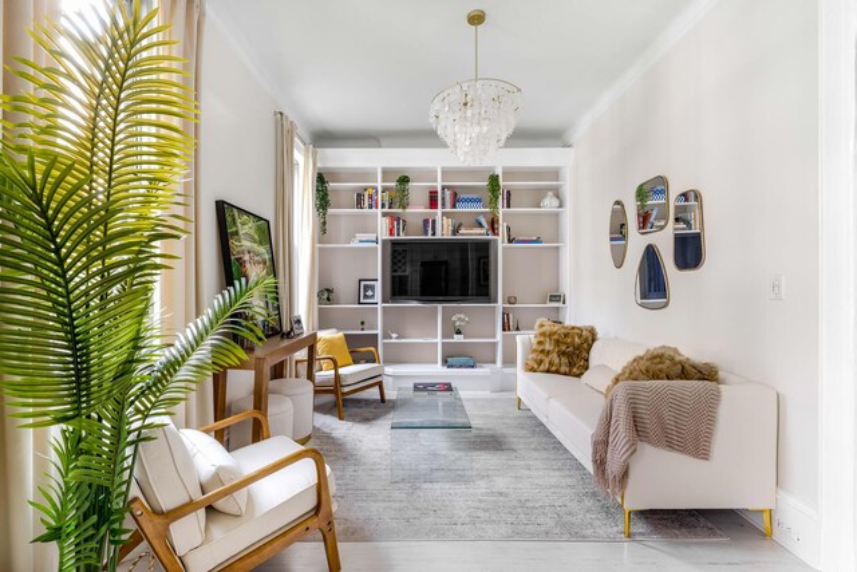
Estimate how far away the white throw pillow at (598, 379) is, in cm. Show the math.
Opposite edges: (587, 370), (611, 383)
Physical span ≈ 21.9 cm
Span in pixels = √((611 − 587)² + (383 − 370)²) = 27 px
Focal length ≈ 430 px
Depth = focal length × physical span ÷ span in pixels = 430 × 21.9 ÷ 27 = 348.8 cm
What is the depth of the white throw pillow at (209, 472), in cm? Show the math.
Opposite edges: (201, 431), (235, 516)
Physical span ≈ 34.1 cm
Span in pixels = √((235 − 201)² + (516 − 431)²) = 92 px
Depth = focal length × physical span ÷ span in pixels = 430 × 34.1 ÷ 92 = 159.4 cm
